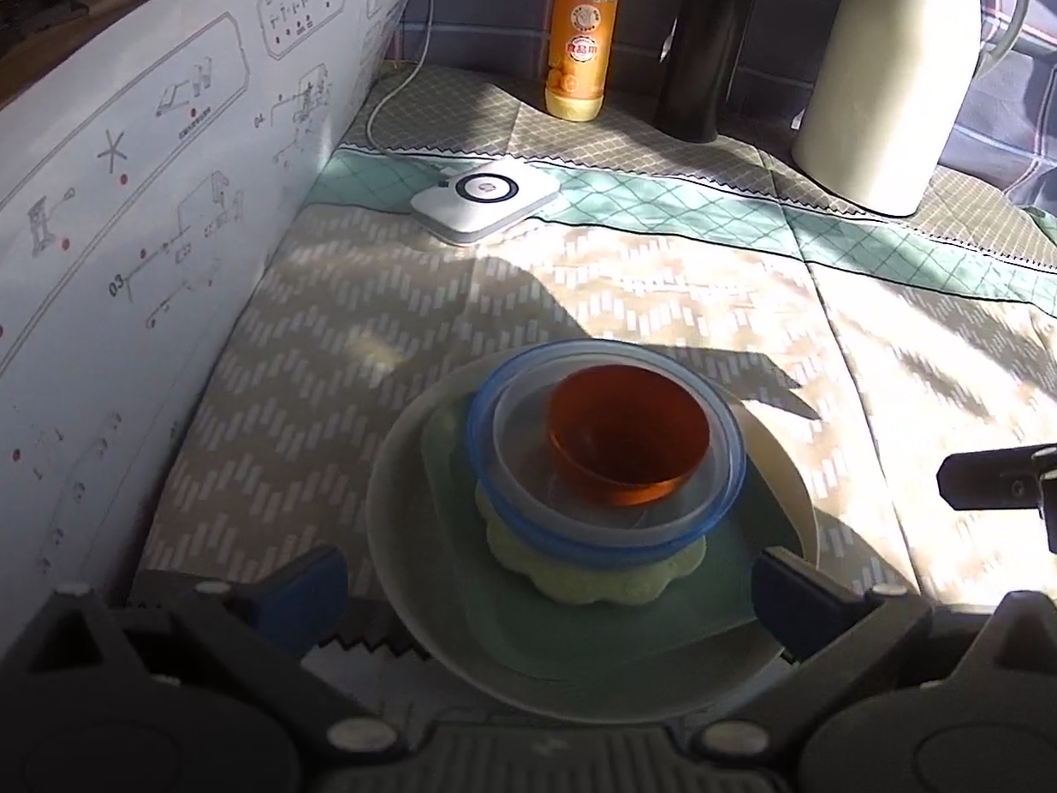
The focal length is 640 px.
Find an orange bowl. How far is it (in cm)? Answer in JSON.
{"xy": [626, 439], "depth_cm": 26.9}
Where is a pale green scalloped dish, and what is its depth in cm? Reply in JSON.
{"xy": [591, 585], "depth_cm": 22.7}
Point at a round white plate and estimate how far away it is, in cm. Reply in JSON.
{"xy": [412, 525], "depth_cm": 24.3}
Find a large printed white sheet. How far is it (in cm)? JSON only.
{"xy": [69, 234], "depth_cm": 17.8}
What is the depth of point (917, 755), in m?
0.050
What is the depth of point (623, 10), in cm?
56.0
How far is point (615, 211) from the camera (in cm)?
45.1
